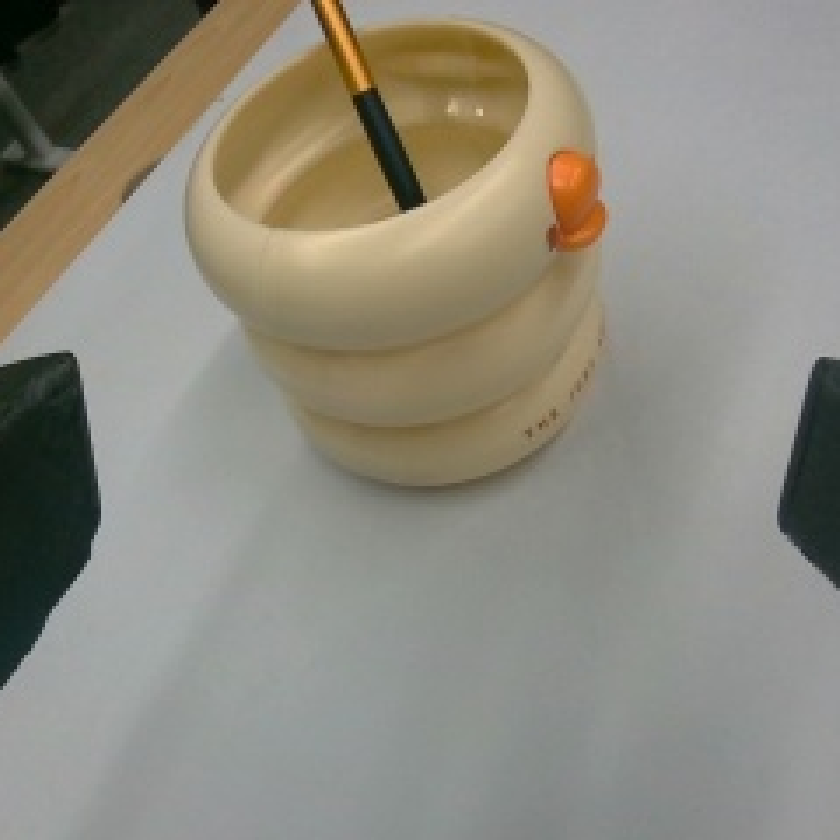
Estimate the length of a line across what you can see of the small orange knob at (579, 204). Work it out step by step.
True size ≈ 2.0 cm
Edges: (579, 152), (579, 246)
Size in pixels = 246 - 152 = 94 px
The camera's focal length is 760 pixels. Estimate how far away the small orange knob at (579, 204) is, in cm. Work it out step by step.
Distance = focal length × true size / size in pixels = 760 × 2.0 / 94 = 16.2 cm
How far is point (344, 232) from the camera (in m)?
0.16
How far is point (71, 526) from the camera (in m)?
0.09
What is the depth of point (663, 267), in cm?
26.1
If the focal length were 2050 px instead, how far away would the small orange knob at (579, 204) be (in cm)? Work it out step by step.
Distance = focal length × true size / size in pixels = 2050 × 2.0 / 94 = 43.6 cm
